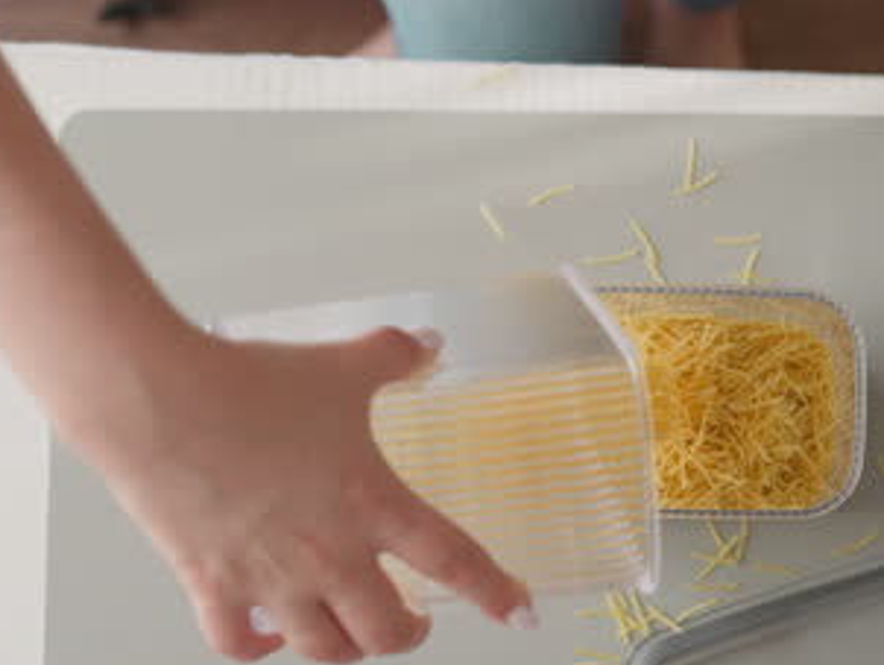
Estimate depth: the surface at x=92, y=561. [m]
=> 0.781
The surface at x=733, y=265 vs the plastic container at pixel x=513, y=423: is the first one farther from the camera?
=> yes
How far apart, point to point, are the surface at x=733, y=265 and the plastic container at pixel x=513, y=423, in m?
=> 0.153
